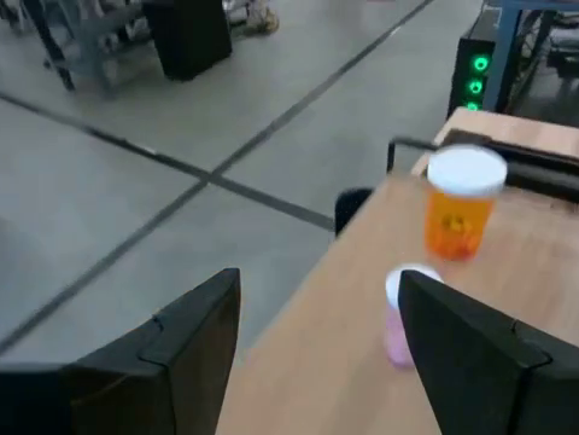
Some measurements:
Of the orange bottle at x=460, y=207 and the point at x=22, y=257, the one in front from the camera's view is the orange bottle at x=460, y=207.
